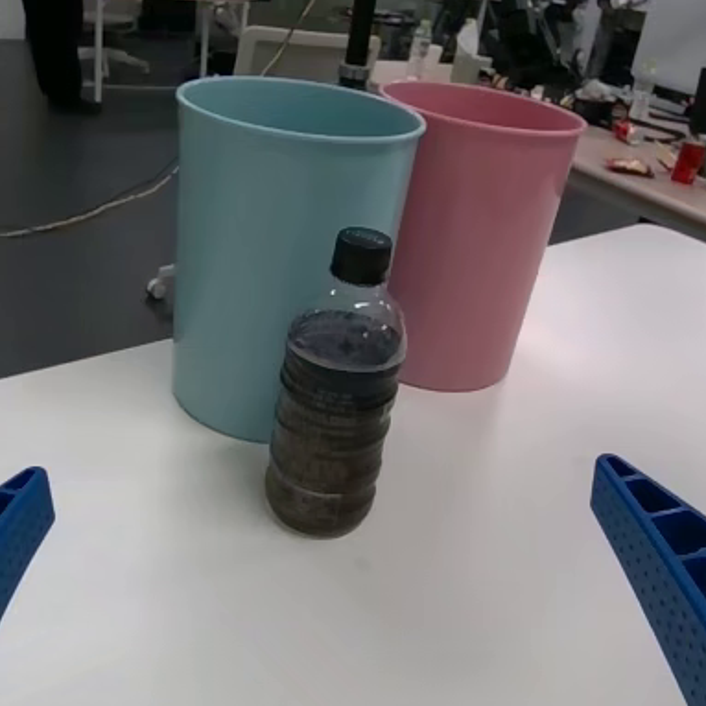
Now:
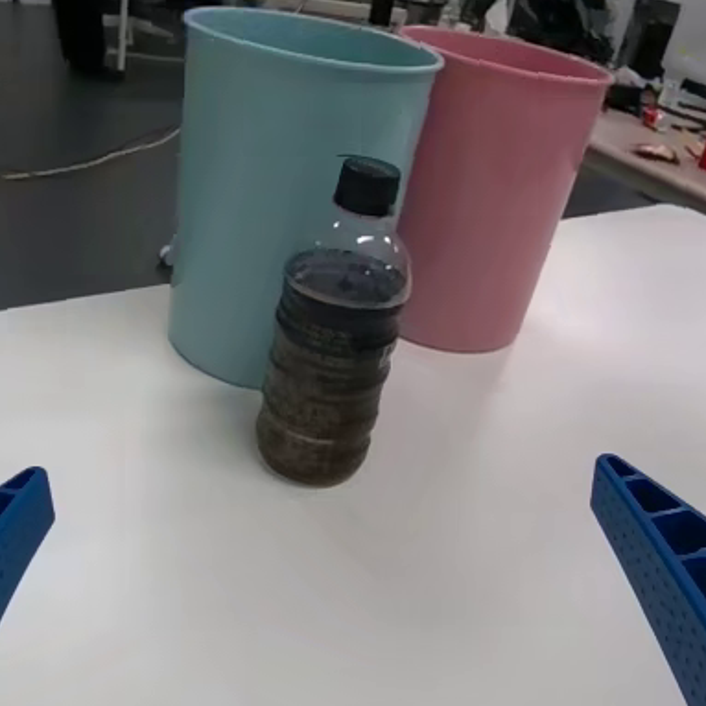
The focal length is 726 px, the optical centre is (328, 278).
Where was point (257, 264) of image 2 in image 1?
[258, 325]
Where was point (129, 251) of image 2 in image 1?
[117, 285]
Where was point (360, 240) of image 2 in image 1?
[357, 305]
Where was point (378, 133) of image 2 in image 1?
[368, 199]
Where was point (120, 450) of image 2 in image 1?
[137, 513]
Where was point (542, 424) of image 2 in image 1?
[536, 460]
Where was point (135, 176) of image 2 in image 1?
[118, 208]
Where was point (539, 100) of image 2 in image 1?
[516, 154]
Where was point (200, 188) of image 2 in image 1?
[200, 256]
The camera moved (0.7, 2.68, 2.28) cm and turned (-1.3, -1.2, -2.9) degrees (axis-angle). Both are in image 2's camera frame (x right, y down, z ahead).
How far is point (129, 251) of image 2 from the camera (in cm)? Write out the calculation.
Match in image 1: (117, 285)
Lens distortion: small
With the camera's turn undone = (117, 285) rotated by (1.3, 1.2, 2.9) degrees = (134, 258)
Parallax in y = 258 - 251 = 7 px, too small to triangulate
Estimated depth: about 248.3 cm
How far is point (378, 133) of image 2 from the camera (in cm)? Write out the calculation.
Match in image 1: (368, 199)
Lens distortion: small
With the camera's turn undone = (368, 199) rotated by (1.3, 1.2, 2.9) degrees = (388, 185)
Parallax in y = 185 - 133 = 52 px
Pixels from centre = 185 - 278 = -93 px
Depth = (focal length * move down - pixels from centre * move ahead) / parallax = (726 * 2.68 - (-93) * 2.28) / 52 = (1945.68 - (-212.04)) / 52 = 2157.72 / 52 = 41.5 cm
